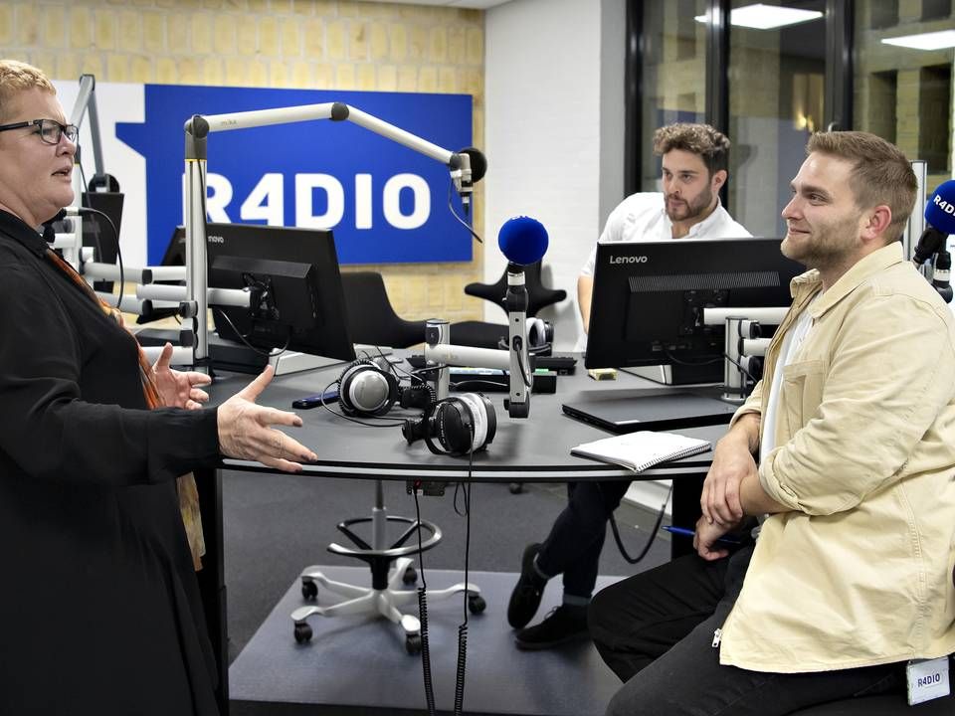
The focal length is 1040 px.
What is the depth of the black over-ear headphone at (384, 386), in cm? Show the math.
Edge pixels: (338, 397), (431, 388)
Physical size across the line of sight ≈ 22.0 cm
Size in the image = √((431 − 338)² + (397 − 388)²) = 93 px
Depth = focal length × physical size / size in the image = 1040 × 22.0 / 93 = 246.0 cm
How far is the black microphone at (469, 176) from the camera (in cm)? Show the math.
Edge pixels: (472, 147), (467, 208)
Physical size across the line of sight ≈ 16.1 cm
Size in the image = √((472 − 467)² + (208 − 147)²) = 61 px
Depth = focal length × physical size / size in the image = 1040 × 16.1 / 61 = 274.5 cm
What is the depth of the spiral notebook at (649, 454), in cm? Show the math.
Edge pixels: (570, 452), (711, 445)
Physical size across the line of sight ≈ 28.8 cm
Size in the image = √((711 − 570)² + (452 − 445)²) = 141 px
Depth = focal length × physical size / size in the image = 1040 × 28.8 / 141 = 212.4 cm
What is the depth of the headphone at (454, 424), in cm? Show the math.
Edge pixels: (403, 437), (496, 417)
Physical size across the line of sight ≈ 19.1 cm
Size in the image = √((496 − 403)² + (437 − 417)²) = 95 px
Depth = focal length × physical size / size in the image = 1040 × 19.1 / 95 = 209.1 cm
